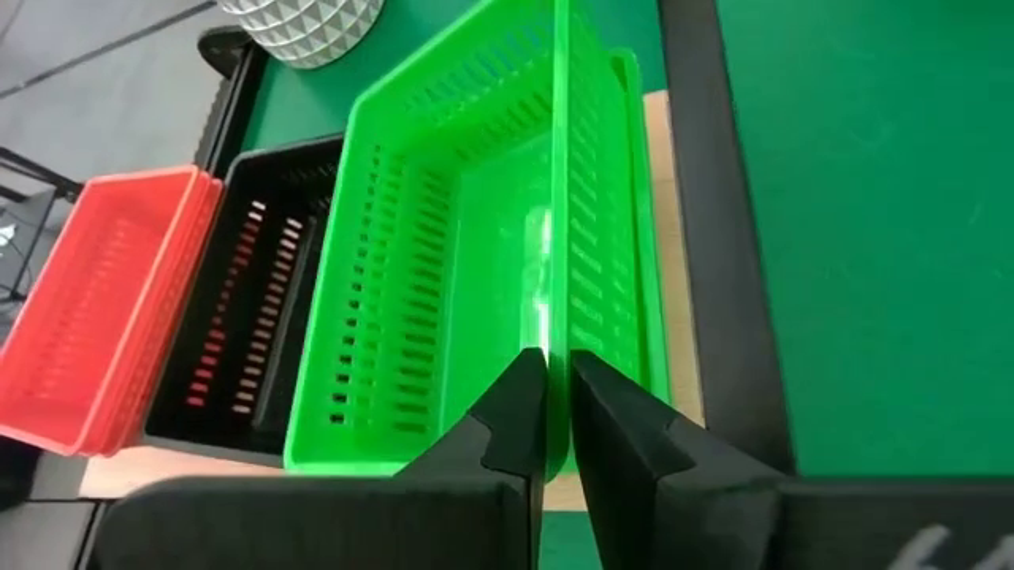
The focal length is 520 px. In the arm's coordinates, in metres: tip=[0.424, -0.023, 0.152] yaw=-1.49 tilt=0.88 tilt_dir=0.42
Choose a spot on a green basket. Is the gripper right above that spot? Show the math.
Green basket: pixel (487, 260)
Spot straight below the gripper: (660, 468)
Gap right in the image: about -0.047 m
Gap up in the image: about 0.075 m
Image right, in the arm's axes = (cos(yaw), sin(yaw)) = (cos(-1.49), sin(-1.49)) = (0.081, -0.997)
Image up, in the arm's axes = (-sin(yaw), cos(yaw)) = (0.997, 0.081)
Move = gap right * image right + gap up * image up = -0.047 * (0.081, -0.997) + 0.075 * (0.997, 0.081) = (0.071, 0.053) m
New position = tip + move = (0.424, -0.023) + (0.071, 0.053) = (0.495, 0.030) m
Distance to move = sqrt(0.071^2 + 0.053^2) = 0.089 m
Lined up (within 0.02 m)? 0.089 >= 0.02, so no
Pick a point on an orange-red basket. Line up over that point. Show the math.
Orange-red basket: pixel (83, 355)
Spot straight below the gripper: (660, 468)
Gap right in the image: about -0.328 m
Gap up in the image: about 0.076 m
Image right, in the arm's axes = (cos(yaw), sin(yaw)) = (cos(-1.49), sin(-1.49)) = (0.081, -0.997)
Image up, in the arm's axes = (-sin(yaw), cos(yaw)) = (0.997, 0.081)
Move = gap right * image right + gap up * image up = -0.328 * (0.081, -0.997) + 0.076 * (0.997, 0.081) = (0.049, 0.333) m
New position = tip + move = (0.424, -0.023) + (0.049, 0.333) = (0.473, 0.310) m
Distance to move = sqrt(0.049^2 + 0.333^2) = 0.337 m
Lined up to begin with (within 0.02 m)? 0.337 >= 0.02, so no
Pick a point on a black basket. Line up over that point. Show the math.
Black basket: pixel (224, 395)
Spot straight below the gripper: (660, 468)
Gap right in the image: about -0.210 m
Gap up in the image: about 0.041 m
Image right, in the arm's axes = (cos(yaw), sin(yaw)) = (cos(-1.49), sin(-1.49)) = (0.081, -0.997)
Image up, in the arm's axes = (-sin(yaw), cos(yaw)) = (0.997, 0.081)
Move = gap right * image right + gap up * image up = -0.210 * (0.081, -0.997) + 0.041 * (0.997, 0.081) = (0.024, 0.213) m
New position = tip + move = (0.424, -0.023) + (0.024, 0.213) = (0.448, 0.190) m
Distance to move = sqrt(0.024^2 + 0.213^2) = 0.214 m
Lined up to begin with (within 0.02 m)? 0.214 >= 0.02, so no
